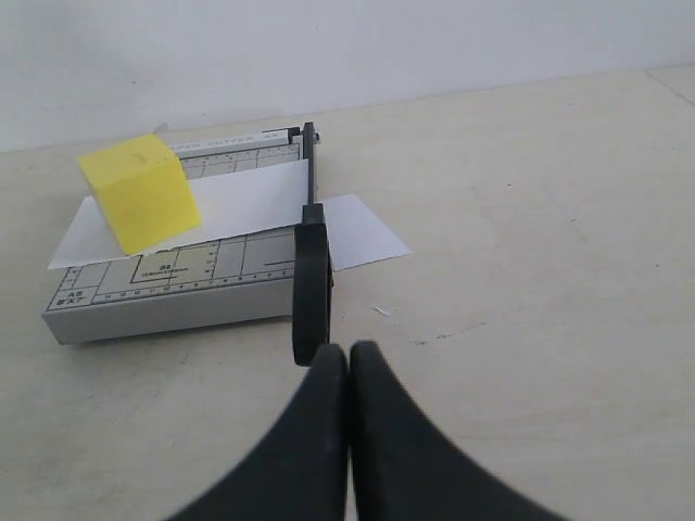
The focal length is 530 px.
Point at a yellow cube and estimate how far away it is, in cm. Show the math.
Position in the image: (136, 178)
Edge pixels: (120, 142), (162, 240)
Apparent size = √((162 − 120)² + (240 − 142)²) = 107 px
Real size ≈ 8.3 cm
Depth = focal length × real size ÷ apparent size = 530 × 8.3 ÷ 107 = 41.1 cm
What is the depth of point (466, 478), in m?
0.067
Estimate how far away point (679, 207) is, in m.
0.432
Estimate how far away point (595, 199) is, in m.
0.454
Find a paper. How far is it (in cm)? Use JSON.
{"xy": [361, 239], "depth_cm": 44.9}
